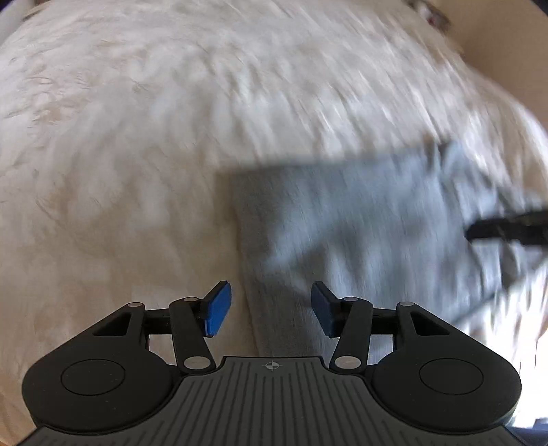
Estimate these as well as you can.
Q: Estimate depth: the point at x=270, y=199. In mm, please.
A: 199 millimetres
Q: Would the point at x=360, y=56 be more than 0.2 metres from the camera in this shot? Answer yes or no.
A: yes
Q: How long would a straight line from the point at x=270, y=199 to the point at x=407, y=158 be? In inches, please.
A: 7.1 inches
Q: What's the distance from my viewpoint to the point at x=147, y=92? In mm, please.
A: 226 millimetres
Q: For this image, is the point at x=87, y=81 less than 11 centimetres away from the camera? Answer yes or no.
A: no
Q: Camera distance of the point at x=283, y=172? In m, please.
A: 0.212 metres
